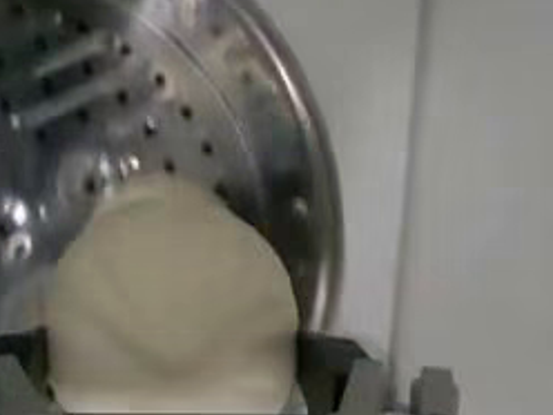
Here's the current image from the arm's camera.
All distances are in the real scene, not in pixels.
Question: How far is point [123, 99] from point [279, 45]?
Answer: Roughly 9.2 cm.

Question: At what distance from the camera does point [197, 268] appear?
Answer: Roughly 22.6 cm.

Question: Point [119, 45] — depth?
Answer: Roughly 38.4 cm.

